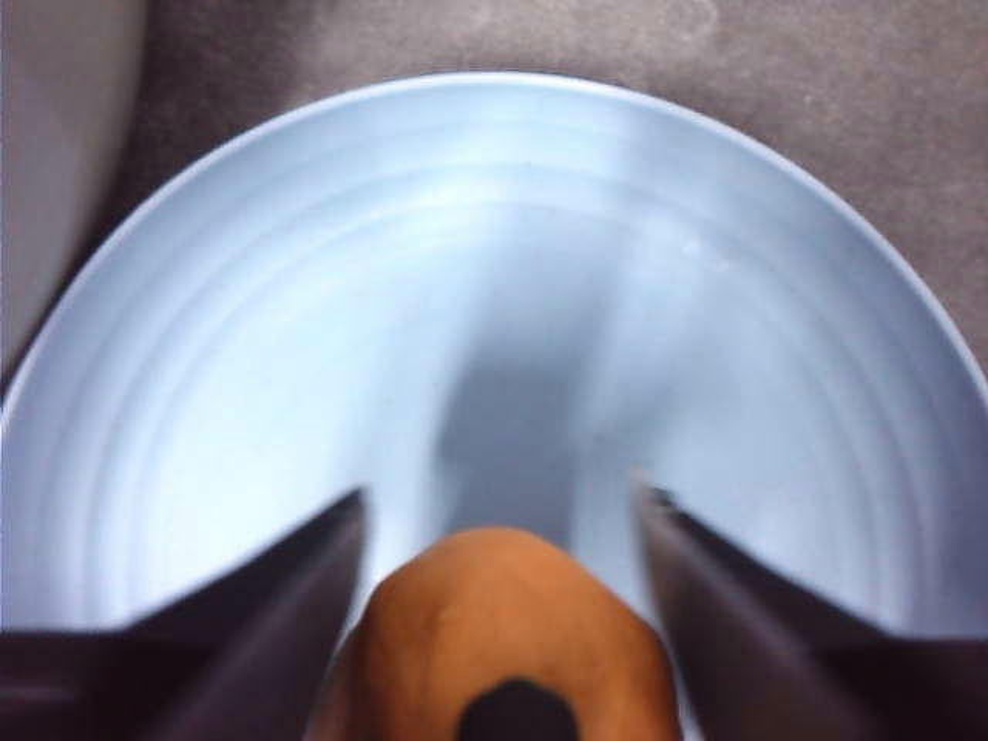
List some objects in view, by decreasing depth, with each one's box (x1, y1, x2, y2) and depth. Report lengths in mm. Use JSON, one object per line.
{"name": "light blue plate", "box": [2, 74, 988, 634], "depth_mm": 152}
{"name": "white rounded object", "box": [2, 0, 145, 377], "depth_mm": 123}

